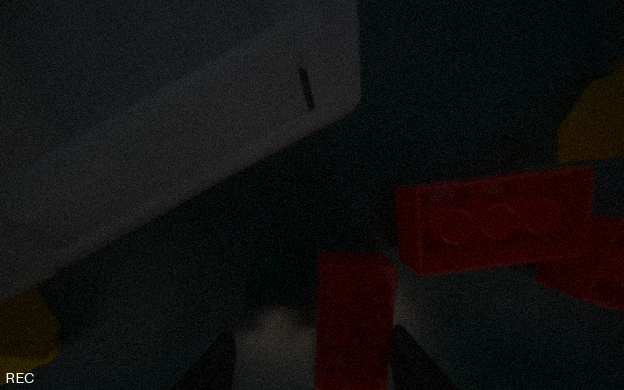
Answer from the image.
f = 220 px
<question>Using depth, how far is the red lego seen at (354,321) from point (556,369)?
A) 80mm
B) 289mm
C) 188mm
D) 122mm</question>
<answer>D</answer>
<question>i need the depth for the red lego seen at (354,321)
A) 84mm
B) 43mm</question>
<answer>A</answer>
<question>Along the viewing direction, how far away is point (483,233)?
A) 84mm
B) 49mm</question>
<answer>A</answer>
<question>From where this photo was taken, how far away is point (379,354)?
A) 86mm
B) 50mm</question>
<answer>A</answer>
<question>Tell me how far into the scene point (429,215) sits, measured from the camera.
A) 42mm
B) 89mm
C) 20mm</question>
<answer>B</answer>
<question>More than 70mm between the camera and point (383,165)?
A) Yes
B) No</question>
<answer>A</answer>
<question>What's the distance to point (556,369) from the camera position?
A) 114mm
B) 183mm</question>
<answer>A</answer>
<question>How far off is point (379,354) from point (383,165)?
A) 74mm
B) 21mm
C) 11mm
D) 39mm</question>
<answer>A</answer>
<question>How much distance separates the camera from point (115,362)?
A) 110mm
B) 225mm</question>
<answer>A</answer>
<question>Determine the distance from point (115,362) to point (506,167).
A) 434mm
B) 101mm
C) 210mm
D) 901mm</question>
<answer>C</answer>
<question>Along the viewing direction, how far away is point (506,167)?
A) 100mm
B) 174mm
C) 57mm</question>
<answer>A</answer>
